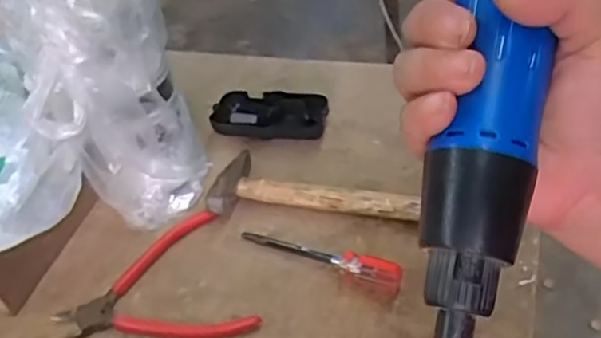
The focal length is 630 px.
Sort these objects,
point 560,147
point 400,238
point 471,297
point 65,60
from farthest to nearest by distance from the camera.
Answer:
point 400,238 → point 65,60 → point 560,147 → point 471,297

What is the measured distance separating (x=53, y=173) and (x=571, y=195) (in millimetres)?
393

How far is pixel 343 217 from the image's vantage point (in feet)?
1.70

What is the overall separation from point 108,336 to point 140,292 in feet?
0.14

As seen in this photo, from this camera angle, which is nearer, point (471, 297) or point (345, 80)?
point (471, 297)

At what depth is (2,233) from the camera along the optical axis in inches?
17.31

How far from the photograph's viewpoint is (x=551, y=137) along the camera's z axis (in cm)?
22.1

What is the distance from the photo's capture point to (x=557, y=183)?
0.733ft

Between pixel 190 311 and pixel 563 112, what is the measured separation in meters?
0.34

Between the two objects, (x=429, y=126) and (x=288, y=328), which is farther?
(x=288, y=328)

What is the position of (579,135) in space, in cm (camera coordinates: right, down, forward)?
(9.9, -1.2, 21.4)

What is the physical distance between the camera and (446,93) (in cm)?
20.1

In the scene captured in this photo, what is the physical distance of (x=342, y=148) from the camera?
1.942ft

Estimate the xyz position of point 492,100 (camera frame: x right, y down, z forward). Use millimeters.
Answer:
(64, -23, 204)

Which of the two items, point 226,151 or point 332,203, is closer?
point 332,203

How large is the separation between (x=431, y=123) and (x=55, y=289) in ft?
1.34

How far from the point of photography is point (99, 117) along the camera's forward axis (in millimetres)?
471

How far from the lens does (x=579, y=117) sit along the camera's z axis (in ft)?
0.70

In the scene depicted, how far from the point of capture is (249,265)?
504 mm

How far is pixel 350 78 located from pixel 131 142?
244mm

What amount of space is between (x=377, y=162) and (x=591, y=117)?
352mm

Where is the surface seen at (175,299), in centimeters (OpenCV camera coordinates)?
(-9.4, 9.9, 49.4)

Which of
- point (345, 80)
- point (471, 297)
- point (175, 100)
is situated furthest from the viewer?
point (345, 80)
